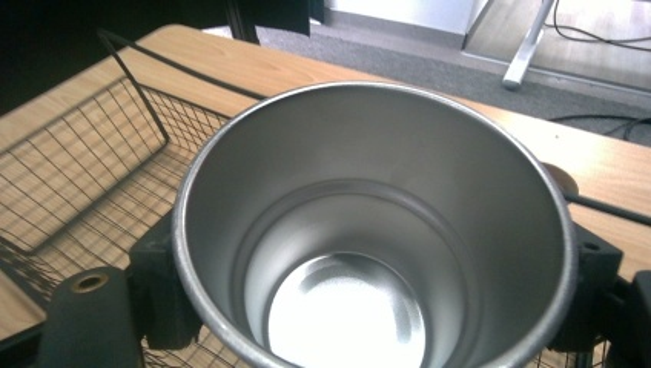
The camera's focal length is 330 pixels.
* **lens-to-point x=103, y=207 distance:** 28.8 cm
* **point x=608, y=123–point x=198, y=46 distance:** 155.6 cm
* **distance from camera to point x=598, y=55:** 157.9 cm
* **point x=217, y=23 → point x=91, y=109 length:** 128.1 cm
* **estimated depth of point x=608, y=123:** 131.5 cm
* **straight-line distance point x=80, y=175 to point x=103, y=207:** 5.4 cm
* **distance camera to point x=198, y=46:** 47.1 cm
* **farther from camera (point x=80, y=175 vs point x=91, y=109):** Point x=91, y=109
